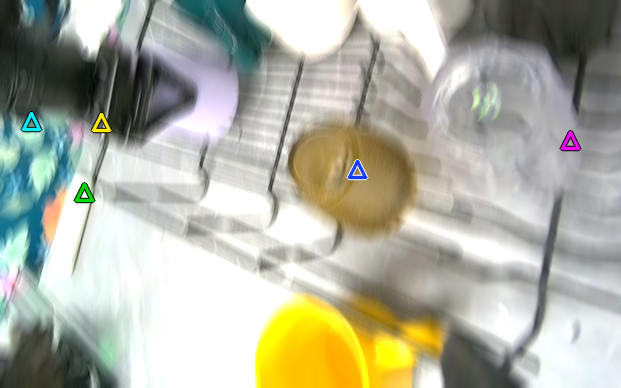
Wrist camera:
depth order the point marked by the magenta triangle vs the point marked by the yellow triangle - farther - The point marked by the yellow triangle.
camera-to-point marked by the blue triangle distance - 0.237 m.
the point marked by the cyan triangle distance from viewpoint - 0.249 m.
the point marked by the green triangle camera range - 0.586 m.
